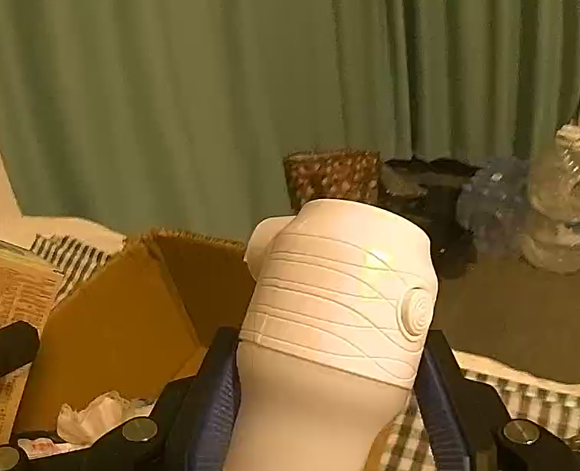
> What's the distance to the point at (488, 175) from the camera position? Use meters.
1.49 metres.
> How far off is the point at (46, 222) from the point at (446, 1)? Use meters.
1.67 metres.
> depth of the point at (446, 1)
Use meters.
1.66 metres.
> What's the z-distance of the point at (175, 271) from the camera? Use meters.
0.40 metres.
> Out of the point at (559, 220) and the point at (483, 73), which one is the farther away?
The point at (483, 73).
